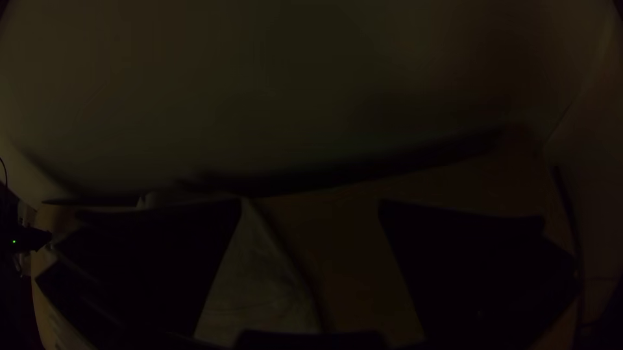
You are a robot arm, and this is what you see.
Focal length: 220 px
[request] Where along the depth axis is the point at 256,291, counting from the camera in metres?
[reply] It's about 0.150 metres away.
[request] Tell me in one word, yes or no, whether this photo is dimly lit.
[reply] Yes
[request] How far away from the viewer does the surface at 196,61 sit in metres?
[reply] The surface at 196,61 sits about 0.129 metres away.
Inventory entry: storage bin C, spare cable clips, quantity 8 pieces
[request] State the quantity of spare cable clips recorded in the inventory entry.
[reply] The entry records 8 pieces.
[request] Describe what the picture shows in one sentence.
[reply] A very dark view shows black gripper parts over a brownish surface, with a greyish cloth-like item between them and a plain pale wall behind.
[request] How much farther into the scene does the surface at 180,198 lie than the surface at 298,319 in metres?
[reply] Roughly 0.086 metres.
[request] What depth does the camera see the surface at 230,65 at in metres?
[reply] Estimated at 0.135 metres.
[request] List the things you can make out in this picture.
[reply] A pale wall, a brownish surface, a greyish cloth-like item, dark gripper parts and a tiny green light are in view.
